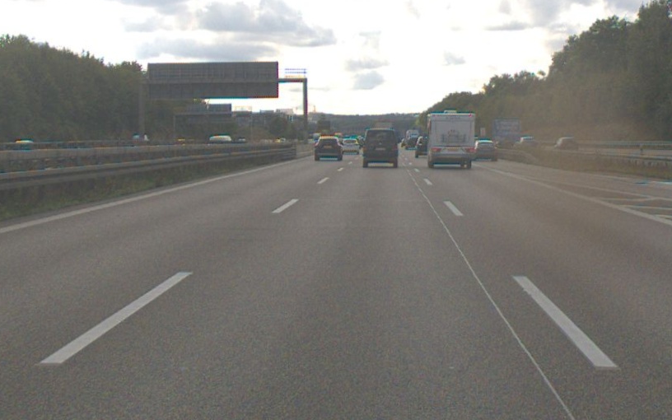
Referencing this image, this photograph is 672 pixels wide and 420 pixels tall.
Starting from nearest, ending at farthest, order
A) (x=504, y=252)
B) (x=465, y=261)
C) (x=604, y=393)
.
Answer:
1. (x=604, y=393)
2. (x=465, y=261)
3. (x=504, y=252)

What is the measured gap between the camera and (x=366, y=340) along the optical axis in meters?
10.1

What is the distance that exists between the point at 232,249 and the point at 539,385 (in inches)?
398

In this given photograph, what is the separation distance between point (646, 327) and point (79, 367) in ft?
15.2

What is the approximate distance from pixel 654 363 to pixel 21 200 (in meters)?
20.7

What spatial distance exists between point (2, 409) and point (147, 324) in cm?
334

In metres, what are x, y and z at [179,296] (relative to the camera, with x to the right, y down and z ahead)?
(-1.48, 0.78, 12.86)

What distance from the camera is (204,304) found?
1229cm

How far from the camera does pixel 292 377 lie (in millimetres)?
8578

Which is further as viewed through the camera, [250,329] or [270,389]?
[250,329]

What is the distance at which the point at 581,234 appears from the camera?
20.8 meters

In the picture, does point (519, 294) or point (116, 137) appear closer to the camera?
point (519, 294)

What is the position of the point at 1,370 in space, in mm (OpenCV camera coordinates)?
(-2195, 996, 8972)

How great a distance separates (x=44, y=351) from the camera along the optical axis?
969cm

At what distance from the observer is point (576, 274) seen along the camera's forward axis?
1491 cm

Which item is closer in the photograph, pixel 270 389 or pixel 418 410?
pixel 418 410

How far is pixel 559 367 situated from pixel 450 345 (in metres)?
1.21

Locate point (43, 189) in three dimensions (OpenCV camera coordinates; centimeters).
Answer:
(-657, -47, 3042)

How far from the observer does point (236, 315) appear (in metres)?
11.5

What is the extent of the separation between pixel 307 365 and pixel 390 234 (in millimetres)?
11689

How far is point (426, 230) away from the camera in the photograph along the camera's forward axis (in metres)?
21.6

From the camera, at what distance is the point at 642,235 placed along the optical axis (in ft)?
68.0

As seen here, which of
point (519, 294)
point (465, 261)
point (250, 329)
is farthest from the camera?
point (465, 261)
